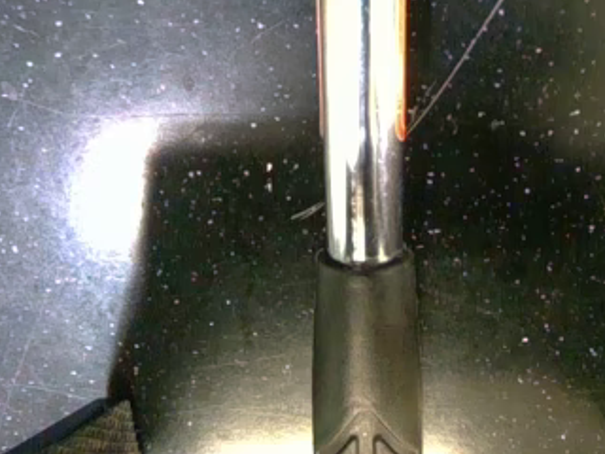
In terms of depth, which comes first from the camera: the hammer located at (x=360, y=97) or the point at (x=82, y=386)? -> hammer located at (x=360, y=97)
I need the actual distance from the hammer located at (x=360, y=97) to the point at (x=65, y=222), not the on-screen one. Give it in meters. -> 0.048
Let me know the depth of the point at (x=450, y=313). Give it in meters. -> 0.091
